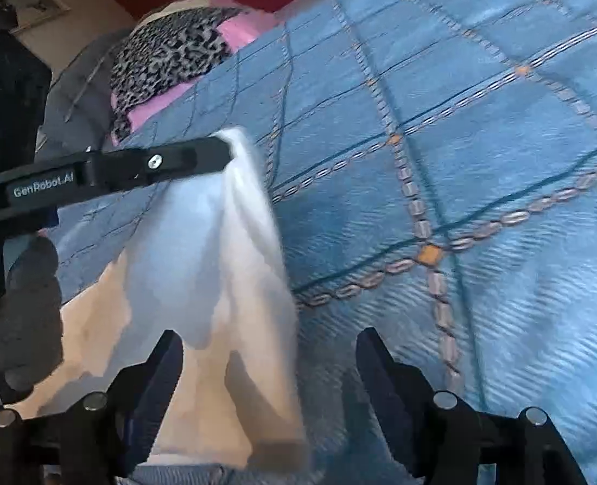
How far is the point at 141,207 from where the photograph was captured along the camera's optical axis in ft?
1.70

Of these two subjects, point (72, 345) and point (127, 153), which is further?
point (72, 345)

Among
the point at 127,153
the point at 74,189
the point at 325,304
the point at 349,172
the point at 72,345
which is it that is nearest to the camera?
the point at 74,189

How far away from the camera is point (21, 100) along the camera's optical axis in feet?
0.41

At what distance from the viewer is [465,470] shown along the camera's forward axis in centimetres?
5.1

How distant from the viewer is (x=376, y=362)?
98 mm

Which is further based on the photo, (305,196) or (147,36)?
(147,36)

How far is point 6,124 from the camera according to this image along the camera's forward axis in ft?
0.38

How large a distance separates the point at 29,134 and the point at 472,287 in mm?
251

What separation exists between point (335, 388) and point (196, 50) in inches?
47.85

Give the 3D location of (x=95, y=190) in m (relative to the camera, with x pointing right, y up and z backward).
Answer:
(-0.082, 0.022, -0.116)

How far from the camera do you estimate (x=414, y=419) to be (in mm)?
71

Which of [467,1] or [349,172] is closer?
[349,172]

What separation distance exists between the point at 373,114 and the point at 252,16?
1397mm

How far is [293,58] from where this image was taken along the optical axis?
54.7 cm

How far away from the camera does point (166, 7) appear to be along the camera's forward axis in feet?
5.84

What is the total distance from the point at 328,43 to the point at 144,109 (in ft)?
3.01

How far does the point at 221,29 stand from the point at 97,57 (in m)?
1.36

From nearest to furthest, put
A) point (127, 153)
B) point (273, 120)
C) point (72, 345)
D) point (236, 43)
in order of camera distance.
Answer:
point (127, 153) < point (72, 345) < point (273, 120) < point (236, 43)

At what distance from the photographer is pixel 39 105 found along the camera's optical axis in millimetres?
147

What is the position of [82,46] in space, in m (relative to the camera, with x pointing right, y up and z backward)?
(-1.702, 1.623, -1.929)

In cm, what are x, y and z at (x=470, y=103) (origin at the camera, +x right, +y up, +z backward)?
(13.3, 10.5, -21.4)

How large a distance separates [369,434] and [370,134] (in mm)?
230
